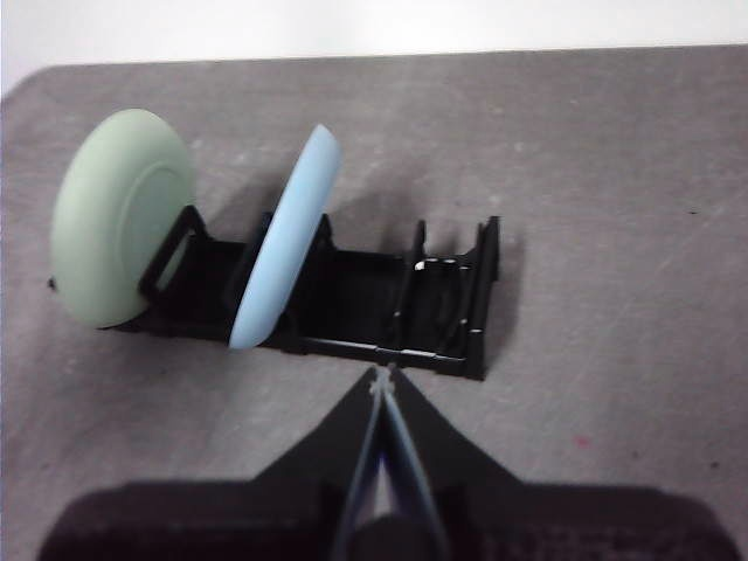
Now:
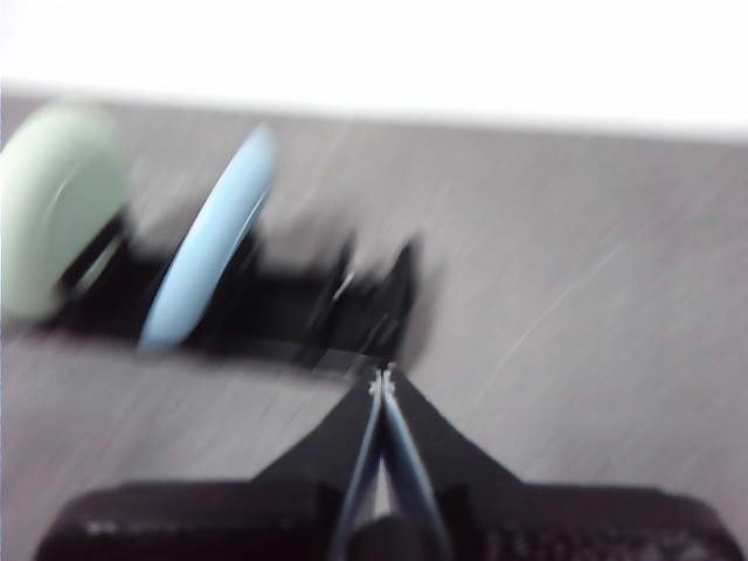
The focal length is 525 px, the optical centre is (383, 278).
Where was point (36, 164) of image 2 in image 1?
[102, 179]
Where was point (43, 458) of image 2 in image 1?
[146, 461]
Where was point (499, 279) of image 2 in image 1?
[588, 251]
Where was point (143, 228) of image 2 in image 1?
[211, 214]
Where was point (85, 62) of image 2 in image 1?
[134, 35]
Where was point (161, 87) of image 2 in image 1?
[211, 53]
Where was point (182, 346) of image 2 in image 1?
[263, 342]
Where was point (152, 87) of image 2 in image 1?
[202, 54]
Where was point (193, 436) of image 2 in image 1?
[283, 435]
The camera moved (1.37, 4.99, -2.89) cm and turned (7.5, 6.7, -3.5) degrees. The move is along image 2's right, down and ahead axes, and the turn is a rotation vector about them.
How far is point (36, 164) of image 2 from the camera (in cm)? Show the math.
Same point in image 1: (102, 179)
Lens distortion: small
Without the rotation = (102, 179) rotated by (-7.5, -6.7, 3.5) degrees = (29, 225)
Shift in y = 225 − 164 = 61 px
Pixels from centre = 225 − 278 = -53 px
Depth = (focal length × move down − pixels from centre × move ahead) ÷ shift = (525 × 4.99 − (-53) × (-2.89)) ÷ 61 = (2619.75 − 153.17) ÷ 61 = 2466.58 ÷ 61 = 40.4 cm
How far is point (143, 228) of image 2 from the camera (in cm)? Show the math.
Same point in image 1: (211, 214)
Lens distortion: small
Without the rotation = (211, 214) rotated by (-7.5, -6.7, 3.5) degrees = (144, 269)
Shift in y = 269 − 228 = 41 px
Pixels from centre = 269 − 278 = -9 px
Depth = (focal length × move down − pixels from centre × move ahead) ÷ shift = (525 × 4.99 − (-9) × (-2.89)) ÷ 41 = (2619.75 − 26.01) ÷ 41 = 2593.74 ÷ 41 = 63.3 cm
